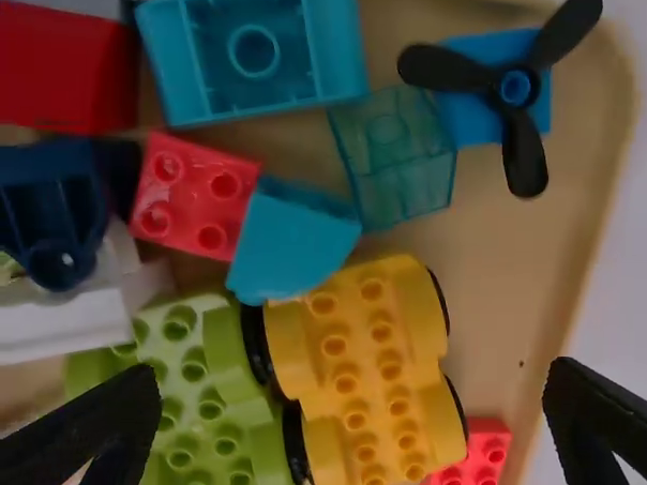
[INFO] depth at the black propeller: 121 mm.
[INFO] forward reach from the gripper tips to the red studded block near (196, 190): 49 mm.
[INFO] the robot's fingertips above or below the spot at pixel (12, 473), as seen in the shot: Above.
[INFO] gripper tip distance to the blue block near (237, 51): 93 mm.
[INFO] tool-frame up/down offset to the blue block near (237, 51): Up by 67 mm.
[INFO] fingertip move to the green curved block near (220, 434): Left by 47 mm; down by 57 mm; forward by 31 mm.
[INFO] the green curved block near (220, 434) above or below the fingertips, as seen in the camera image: Below.
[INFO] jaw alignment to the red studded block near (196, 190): Left by 47 mm; up by 29 mm.
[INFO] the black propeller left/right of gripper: Right.
